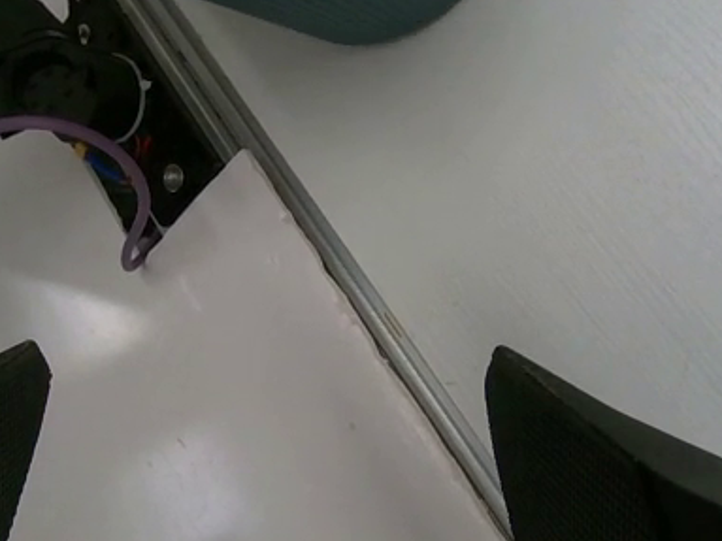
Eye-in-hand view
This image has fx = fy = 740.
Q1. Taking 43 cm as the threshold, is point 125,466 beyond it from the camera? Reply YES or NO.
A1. YES

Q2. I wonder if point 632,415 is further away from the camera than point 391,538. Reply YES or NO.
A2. NO

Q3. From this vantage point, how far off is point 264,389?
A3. 49.9 cm

